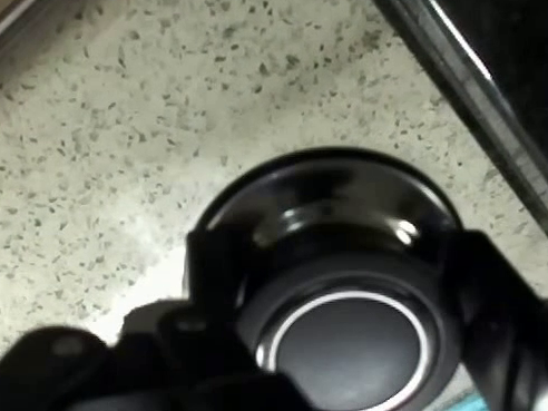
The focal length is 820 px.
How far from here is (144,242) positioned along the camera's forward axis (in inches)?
13.23

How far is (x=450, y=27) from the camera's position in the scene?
0.260 m

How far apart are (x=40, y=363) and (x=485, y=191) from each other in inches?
11.24

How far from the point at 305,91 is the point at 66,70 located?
9.3 cm

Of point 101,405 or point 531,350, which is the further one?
point 531,350

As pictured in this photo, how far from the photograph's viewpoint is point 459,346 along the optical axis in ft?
0.540

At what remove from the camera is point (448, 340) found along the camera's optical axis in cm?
16.3

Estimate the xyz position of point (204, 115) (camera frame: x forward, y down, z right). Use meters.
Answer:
(0.315, -0.035, -0.027)

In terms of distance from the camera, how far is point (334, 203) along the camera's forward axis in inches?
6.65

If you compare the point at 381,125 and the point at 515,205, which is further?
the point at 515,205

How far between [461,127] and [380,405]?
0.203 metres

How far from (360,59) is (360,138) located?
0.111ft

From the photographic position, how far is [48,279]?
0.333 m

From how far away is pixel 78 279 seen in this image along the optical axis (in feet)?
1.104

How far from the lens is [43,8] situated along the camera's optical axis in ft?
0.928

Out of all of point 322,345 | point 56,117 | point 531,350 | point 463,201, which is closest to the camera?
point 531,350

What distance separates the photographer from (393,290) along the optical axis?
0.158m

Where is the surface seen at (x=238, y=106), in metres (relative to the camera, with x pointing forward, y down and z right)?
(0.317, -0.039, -0.014)

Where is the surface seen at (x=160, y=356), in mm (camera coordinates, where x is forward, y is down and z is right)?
(120, 22, -17)

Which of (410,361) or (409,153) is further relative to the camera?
(409,153)

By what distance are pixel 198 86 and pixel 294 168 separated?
5.83 inches

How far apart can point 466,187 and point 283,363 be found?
0.723 ft

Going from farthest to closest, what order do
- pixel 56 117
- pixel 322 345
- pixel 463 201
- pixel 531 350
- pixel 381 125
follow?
1. pixel 463 201
2. pixel 381 125
3. pixel 56 117
4. pixel 322 345
5. pixel 531 350
